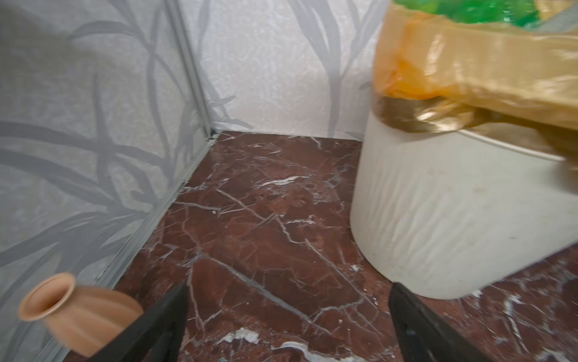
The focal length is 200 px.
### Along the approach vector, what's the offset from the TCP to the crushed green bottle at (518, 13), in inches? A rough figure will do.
9 in

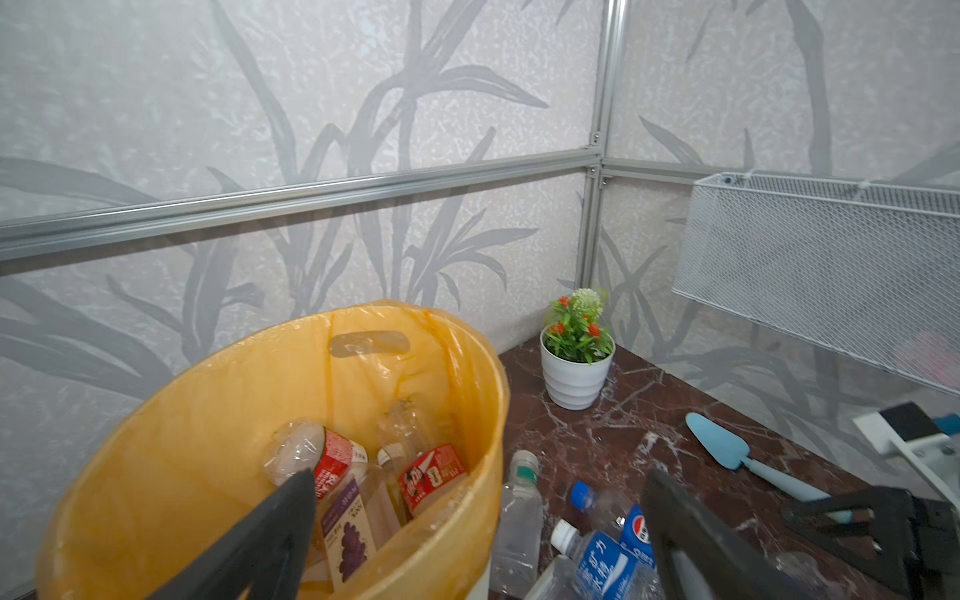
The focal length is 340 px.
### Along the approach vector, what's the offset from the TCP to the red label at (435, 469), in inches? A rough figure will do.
6 in

